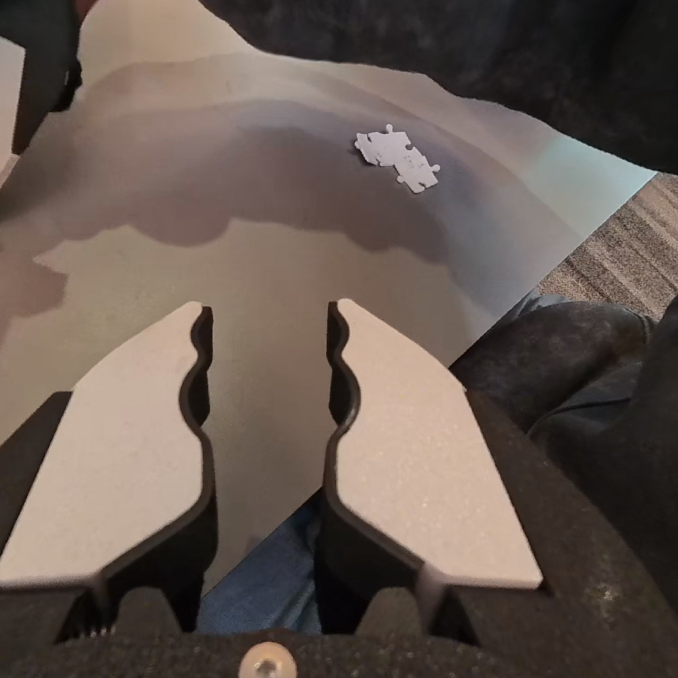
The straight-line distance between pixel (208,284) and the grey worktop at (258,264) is 0.034 m.
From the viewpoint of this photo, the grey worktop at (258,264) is 0.267 m away.
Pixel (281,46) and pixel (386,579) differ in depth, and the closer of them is pixel (386,579).
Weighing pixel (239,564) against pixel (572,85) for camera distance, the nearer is pixel (239,564).
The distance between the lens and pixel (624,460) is 0.230 m.
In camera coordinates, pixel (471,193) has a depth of 0.389 m.
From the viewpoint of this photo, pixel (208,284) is 0.247 m away.
